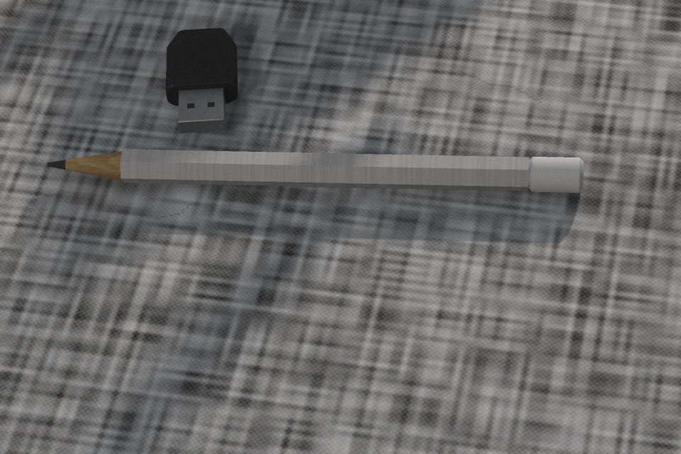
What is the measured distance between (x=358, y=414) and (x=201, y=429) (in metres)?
0.037

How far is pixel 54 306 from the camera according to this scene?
586 mm

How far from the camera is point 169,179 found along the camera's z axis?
607mm

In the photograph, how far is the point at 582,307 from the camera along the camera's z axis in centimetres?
57.7

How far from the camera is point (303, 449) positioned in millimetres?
552

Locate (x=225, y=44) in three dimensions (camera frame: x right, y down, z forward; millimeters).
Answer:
(-31, -49, 635)

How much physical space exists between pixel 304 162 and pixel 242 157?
0.64 inches

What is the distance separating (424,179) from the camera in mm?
601

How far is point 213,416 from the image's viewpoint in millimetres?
560

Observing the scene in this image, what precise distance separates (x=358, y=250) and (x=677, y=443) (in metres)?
0.097

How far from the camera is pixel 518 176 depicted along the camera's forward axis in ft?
1.965

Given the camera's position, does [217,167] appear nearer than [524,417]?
No

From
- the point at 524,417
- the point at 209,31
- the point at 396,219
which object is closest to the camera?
the point at 524,417

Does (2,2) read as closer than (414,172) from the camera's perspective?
No

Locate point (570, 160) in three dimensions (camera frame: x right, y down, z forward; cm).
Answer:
(5.8, -1.7, 59.9)

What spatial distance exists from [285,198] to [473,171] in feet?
0.160

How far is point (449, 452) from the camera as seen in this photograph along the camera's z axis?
549 millimetres
